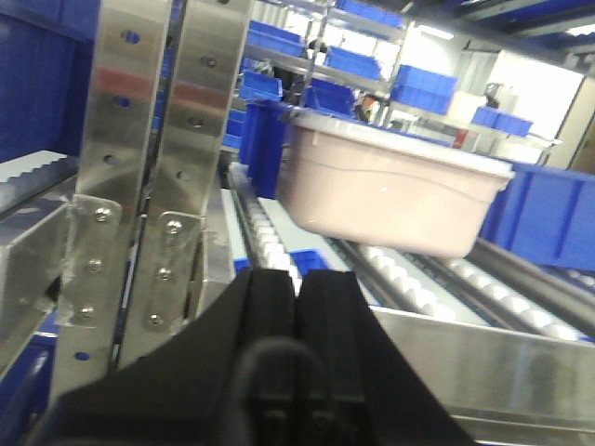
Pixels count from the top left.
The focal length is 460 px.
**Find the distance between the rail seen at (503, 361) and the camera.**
363 millimeters

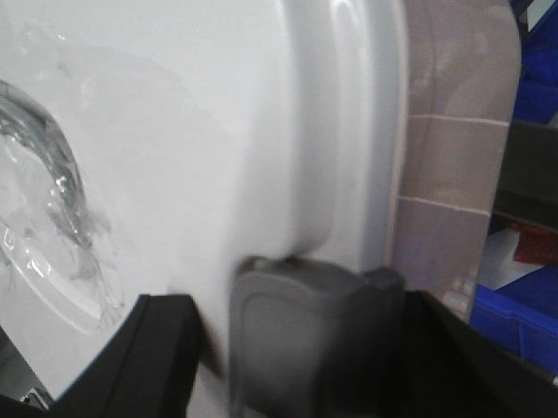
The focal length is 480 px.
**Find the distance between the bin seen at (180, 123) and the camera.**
96 millimeters

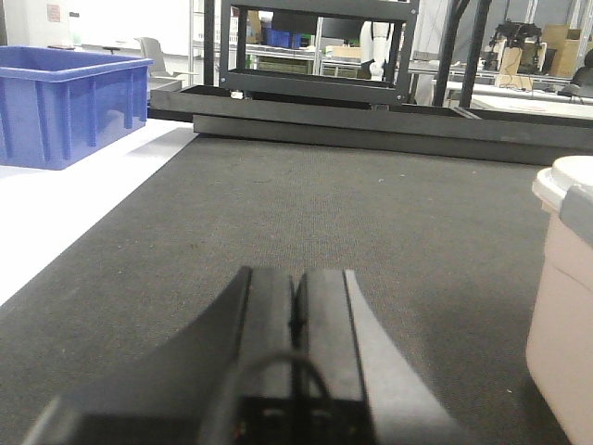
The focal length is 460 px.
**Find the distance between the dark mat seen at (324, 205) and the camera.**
637 millimeters

